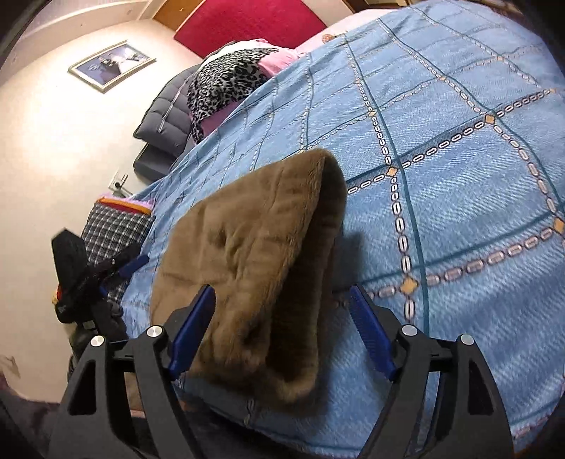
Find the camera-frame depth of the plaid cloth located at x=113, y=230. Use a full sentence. The distance from the camera to the plaid cloth located at x=113, y=230 is 76.3 cm.
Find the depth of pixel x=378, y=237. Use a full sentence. The distance from the camera to pixel x=378, y=237 is 16.7 cm.
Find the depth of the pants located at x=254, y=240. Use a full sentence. The distance from the camera to the pants located at x=254, y=240 is 15.0 cm.
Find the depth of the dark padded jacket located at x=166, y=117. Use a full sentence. The distance from the camera to the dark padded jacket located at x=166, y=117 is 138.2 cm.
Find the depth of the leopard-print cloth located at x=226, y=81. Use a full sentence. The distance from the camera to the leopard-print cloth located at x=226, y=81 is 92.2 cm.
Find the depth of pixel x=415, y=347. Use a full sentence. The distance from the camera to pixel x=415, y=347 is 6.0 cm.
